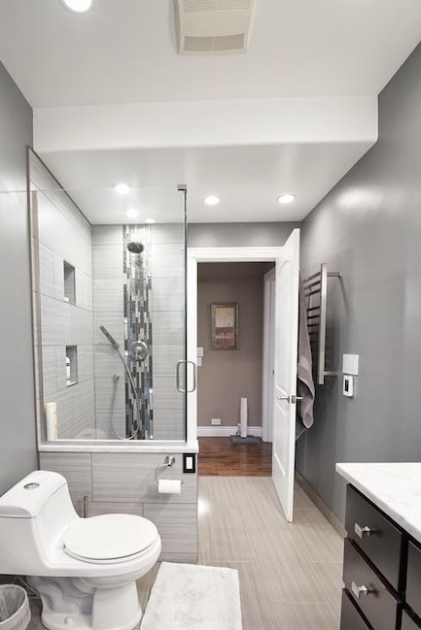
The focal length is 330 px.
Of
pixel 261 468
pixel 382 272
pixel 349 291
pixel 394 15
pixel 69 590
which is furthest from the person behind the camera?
pixel 261 468

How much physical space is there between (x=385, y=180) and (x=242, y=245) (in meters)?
1.47

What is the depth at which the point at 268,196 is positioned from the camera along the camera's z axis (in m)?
2.78

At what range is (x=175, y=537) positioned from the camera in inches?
70.4

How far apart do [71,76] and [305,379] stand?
89.7 inches

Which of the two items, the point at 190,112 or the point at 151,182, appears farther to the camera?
the point at 151,182

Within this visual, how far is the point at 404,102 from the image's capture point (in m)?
1.85

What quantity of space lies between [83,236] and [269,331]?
8.60 feet

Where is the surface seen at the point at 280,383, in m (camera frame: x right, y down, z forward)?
(0.57, 0.61, 2.81)

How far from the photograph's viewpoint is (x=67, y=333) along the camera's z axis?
221 cm

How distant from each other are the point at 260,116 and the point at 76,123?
3.36ft

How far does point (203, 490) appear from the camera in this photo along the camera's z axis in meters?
2.78

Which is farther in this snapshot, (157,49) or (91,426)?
(91,426)

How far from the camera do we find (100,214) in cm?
257

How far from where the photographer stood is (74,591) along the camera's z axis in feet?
4.32

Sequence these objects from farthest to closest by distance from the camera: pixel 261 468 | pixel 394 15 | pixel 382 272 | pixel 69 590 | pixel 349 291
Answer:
1. pixel 261 468
2. pixel 349 291
3. pixel 382 272
4. pixel 394 15
5. pixel 69 590

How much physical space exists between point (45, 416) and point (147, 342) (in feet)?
3.07

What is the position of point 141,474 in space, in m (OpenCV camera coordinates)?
(-0.41, 0.94, 1.79)

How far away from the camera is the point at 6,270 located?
1.55 meters

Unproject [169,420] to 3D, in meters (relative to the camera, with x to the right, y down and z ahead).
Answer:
(-0.29, 0.76, 2.23)

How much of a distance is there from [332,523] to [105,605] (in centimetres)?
170

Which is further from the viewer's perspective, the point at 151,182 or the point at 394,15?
the point at 151,182

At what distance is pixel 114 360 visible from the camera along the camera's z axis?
252 centimetres
